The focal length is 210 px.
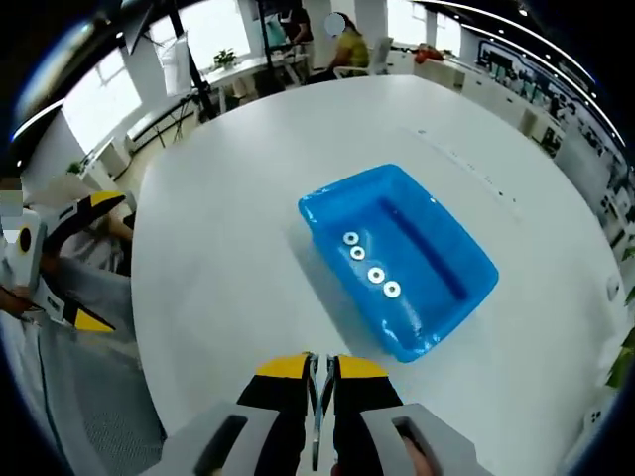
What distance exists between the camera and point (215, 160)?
35.3cm

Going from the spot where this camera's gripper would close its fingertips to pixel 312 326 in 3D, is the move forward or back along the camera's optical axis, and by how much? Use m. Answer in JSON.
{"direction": "forward", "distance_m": 0.063}

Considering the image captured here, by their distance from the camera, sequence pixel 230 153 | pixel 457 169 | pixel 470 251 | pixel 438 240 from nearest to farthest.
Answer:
1. pixel 470 251
2. pixel 438 240
3. pixel 457 169
4. pixel 230 153

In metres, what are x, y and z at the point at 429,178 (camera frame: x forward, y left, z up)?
(0.271, -0.164, 0.113)

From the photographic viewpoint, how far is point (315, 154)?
31.8 cm

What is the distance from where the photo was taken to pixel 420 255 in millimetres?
210

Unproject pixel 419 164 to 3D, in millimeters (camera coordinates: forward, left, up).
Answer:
(289, -160, 146)

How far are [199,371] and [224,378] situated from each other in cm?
3.2

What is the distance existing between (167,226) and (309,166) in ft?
0.832

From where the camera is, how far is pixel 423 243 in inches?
8.46

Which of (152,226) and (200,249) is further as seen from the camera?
(152,226)

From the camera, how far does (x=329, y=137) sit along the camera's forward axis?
34.4 cm

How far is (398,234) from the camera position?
0.739 feet

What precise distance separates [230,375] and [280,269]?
0.408 feet

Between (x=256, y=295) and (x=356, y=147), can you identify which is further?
(x=356, y=147)

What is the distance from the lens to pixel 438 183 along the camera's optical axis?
26.5cm

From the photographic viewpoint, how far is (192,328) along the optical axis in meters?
0.194

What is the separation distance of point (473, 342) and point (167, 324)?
34.7 cm

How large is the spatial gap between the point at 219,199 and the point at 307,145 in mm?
177

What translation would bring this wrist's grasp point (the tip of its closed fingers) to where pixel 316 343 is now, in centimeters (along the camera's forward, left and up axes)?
(5.4, 0.8, -2.0)

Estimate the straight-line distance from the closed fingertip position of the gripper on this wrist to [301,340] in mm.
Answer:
63

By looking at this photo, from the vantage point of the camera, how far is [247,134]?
1.286 feet

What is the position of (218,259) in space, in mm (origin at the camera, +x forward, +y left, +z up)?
(235, 123, -6)

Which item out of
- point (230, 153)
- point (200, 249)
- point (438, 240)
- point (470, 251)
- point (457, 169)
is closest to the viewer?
point (470, 251)

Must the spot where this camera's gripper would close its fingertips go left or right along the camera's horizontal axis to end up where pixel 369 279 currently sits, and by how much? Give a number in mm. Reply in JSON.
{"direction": "right", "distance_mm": 45}

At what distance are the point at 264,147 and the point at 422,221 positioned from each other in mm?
306

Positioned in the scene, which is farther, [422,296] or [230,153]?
[230,153]
